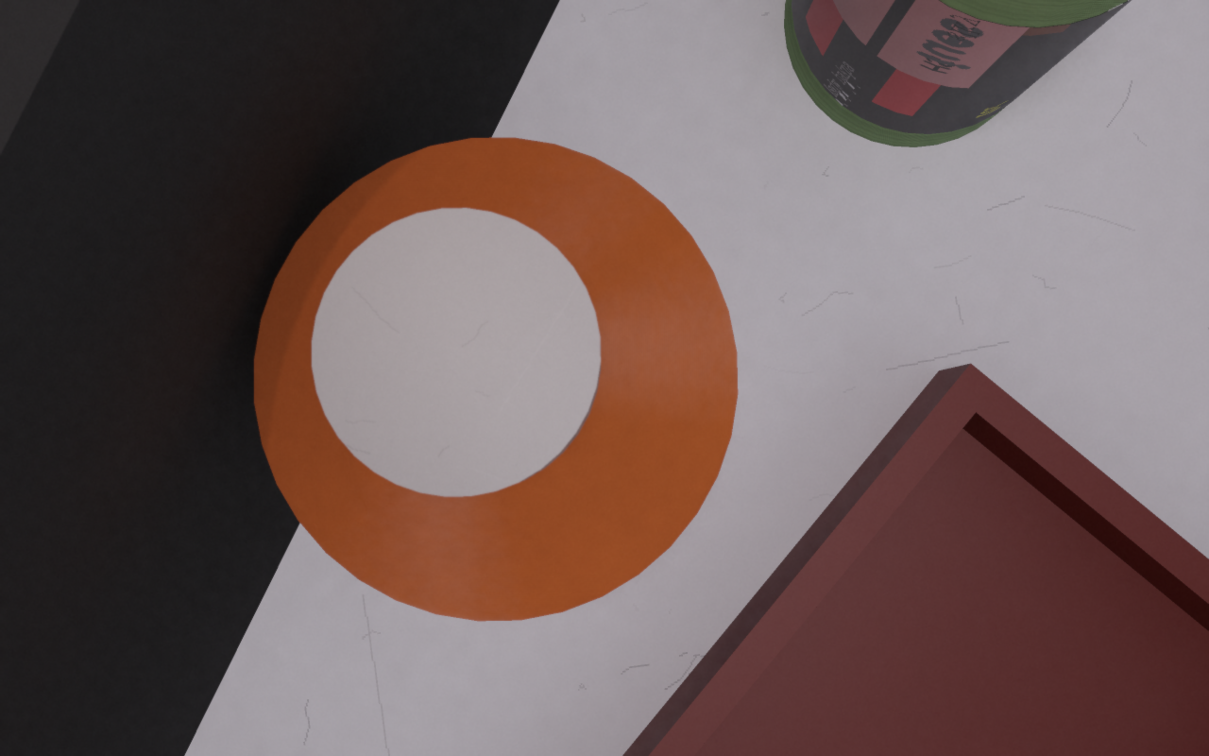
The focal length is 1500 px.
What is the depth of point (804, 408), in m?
0.341
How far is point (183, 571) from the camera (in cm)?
25.2
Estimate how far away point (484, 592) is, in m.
0.202
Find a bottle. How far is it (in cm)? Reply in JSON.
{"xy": [495, 379], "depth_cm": 15.5}
